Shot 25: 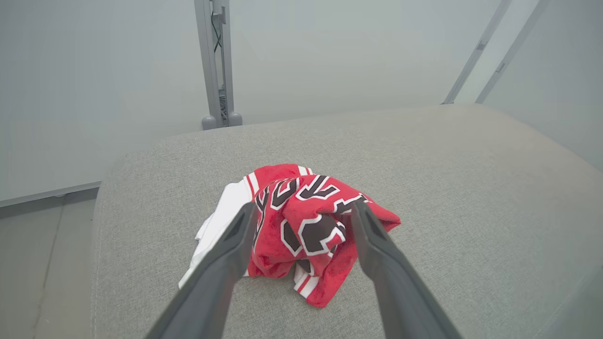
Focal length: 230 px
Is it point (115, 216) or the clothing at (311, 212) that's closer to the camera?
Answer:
the clothing at (311, 212)
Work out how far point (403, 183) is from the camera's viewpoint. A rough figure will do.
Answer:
362 mm
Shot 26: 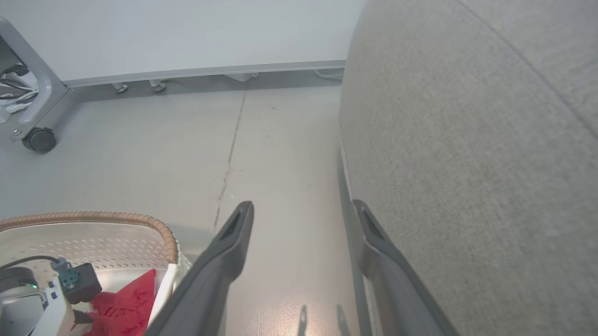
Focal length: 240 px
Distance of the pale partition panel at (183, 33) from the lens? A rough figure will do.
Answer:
492 mm
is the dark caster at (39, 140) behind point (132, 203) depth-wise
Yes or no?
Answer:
yes
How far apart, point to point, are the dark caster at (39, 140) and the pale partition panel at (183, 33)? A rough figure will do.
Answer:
401 mm
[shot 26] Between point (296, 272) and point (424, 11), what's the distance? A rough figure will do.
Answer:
337 mm
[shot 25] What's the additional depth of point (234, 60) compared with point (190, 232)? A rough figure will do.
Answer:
340 mm
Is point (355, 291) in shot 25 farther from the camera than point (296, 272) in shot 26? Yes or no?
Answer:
no
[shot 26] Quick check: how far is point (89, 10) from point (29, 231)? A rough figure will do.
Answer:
435 mm
